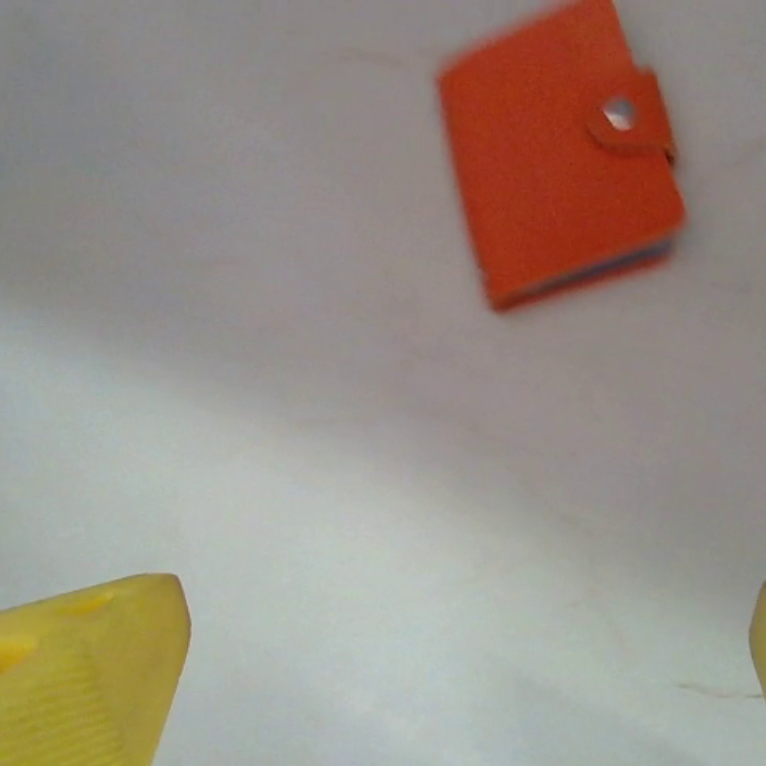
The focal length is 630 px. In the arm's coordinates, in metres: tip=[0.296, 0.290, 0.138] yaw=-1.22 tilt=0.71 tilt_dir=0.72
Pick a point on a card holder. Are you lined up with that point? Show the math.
Card holder: at (559, 131)
Going straight down, the gripper lands at: (580, 549)
Offset right in the picture ≈ 0.000 m
Offset up in the picture ≈ 0.144 m
Picture right, in the arm's axes = (cos(yaw), sin(yaw)) = (cos(-1.22), sin(-1.22)) = (0.344, -0.939)
Picture up, in the arm's axes = (-sin(yaw), cos(yaw)) = (0.939, 0.344)
Move = offset right · picture right + offset up · picture up = 0.000 · (0.344, -0.939) + 0.144 · (0.939, 0.344) = (0.135, 0.050) m
Target = tip + move = (0.296, 0.290) + (0.135, 0.050) = (0.431, 0.340) m
Length of the move = √(0.135² + 0.050²) = 0.144 m
Lined up (within 0.02 m)? 0.144 ≥ 0.02, so no
